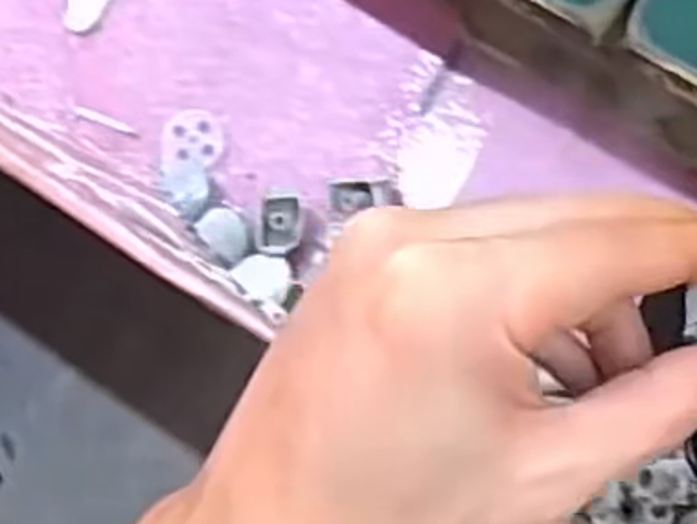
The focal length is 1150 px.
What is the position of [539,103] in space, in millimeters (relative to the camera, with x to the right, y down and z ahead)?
(82, -68, 496)

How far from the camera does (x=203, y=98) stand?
20.71 inches

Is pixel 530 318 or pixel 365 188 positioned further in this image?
pixel 365 188

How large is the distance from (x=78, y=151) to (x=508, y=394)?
33.8 centimetres

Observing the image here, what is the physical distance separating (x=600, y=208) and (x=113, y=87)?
0.324 metres

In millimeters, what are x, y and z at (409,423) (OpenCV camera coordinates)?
(12, 33, 231)

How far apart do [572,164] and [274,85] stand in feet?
0.454

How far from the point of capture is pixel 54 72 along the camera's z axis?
547 millimetres

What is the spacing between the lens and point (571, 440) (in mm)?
251

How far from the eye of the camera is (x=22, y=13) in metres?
0.557

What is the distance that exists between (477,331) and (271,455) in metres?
0.056

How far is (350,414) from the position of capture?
238mm

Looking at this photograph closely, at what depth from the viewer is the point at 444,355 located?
227 mm

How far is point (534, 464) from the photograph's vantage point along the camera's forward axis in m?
0.246

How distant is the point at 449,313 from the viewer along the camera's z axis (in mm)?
227

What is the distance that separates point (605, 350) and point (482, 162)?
8.37 inches

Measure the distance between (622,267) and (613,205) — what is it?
29mm

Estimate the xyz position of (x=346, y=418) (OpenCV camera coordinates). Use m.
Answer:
(0.000, 0.033, 0.238)

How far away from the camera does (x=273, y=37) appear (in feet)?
1.727
